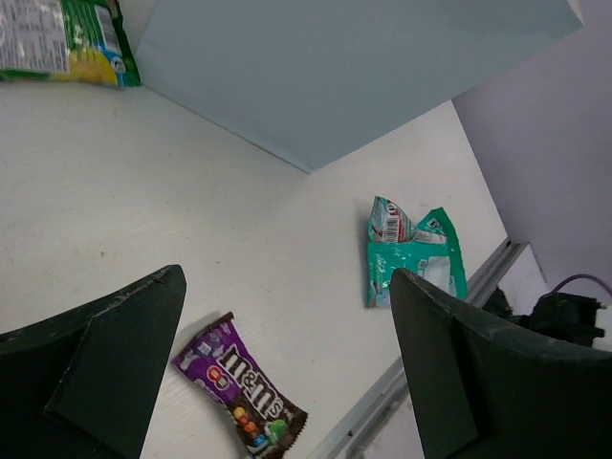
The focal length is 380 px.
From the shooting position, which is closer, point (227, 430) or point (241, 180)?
point (227, 430)

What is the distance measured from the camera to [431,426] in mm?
103

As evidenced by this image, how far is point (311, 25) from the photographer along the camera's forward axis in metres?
0.251

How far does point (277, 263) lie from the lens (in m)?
0.377

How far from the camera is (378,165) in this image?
0.517m

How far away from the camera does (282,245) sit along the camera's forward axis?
0.385 meters

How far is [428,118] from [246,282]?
463 millimetres

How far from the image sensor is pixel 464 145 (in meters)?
0.698

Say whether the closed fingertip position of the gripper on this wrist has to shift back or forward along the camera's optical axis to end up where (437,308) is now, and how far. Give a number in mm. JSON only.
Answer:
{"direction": "back", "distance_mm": 51}

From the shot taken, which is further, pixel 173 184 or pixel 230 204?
pixel 230 204

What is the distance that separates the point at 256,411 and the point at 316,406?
0.088 meters

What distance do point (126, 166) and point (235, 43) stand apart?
0.131m

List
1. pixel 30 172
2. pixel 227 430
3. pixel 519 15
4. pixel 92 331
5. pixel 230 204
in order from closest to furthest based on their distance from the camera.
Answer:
1. pixel 92 331
2. pixel 519 15
3. pixel 30 172
4. pixel 227 430
5. pixel 230 204

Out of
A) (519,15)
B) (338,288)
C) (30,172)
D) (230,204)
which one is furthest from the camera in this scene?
(338,288)

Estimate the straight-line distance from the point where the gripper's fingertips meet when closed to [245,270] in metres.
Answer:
0.208

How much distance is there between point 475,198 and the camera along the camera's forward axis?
0.677 metres

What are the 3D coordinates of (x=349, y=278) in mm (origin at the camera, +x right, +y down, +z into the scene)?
(58, 52, 433)

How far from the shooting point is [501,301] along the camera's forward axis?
0.639m

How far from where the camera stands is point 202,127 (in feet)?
1.174

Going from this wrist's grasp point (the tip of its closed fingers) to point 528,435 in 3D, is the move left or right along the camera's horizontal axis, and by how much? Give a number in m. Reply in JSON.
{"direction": "right", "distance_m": 0.044}

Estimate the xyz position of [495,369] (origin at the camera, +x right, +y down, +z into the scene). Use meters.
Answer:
(0.036, 0.025, 0.069)

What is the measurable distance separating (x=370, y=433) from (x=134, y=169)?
1.170 feet

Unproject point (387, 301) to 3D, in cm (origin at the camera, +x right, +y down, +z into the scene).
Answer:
(10.6, 8.2, 44.8)

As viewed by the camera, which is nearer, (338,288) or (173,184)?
(173,184)

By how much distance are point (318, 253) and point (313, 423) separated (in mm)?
169

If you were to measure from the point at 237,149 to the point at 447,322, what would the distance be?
12.60 inches

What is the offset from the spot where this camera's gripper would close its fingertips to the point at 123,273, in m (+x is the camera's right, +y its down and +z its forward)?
(-0.129, 0.014, 0.137)
